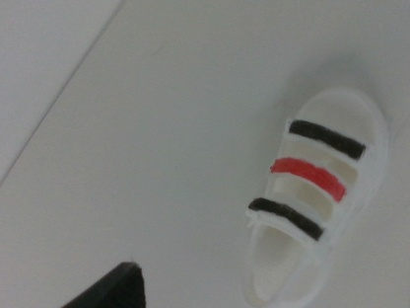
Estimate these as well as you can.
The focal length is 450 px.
Prompt: how far do the fingers have to go forward to get to the shoe at (313, 198)
Tell me briefly.
Response: Along the tool axis, the shoe at (313, 198) sits beyond the tool tip by 0.107 meters.

Prompt: Lateral shift needed to align the end effector with the shoe at (313, 198)? Tell me briefly.
Response: Taken left-right from the claw, the shoe at (313, 198) is located 0.024 meters right.

